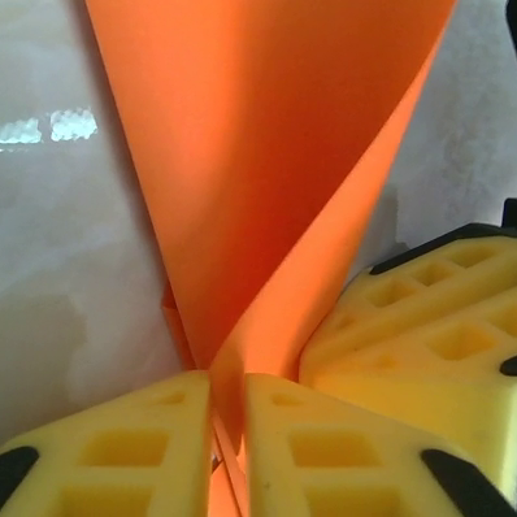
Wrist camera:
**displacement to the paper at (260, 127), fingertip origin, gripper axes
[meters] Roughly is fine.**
right by 0.01 m / up by 0.04 m / forward by 0.02 m

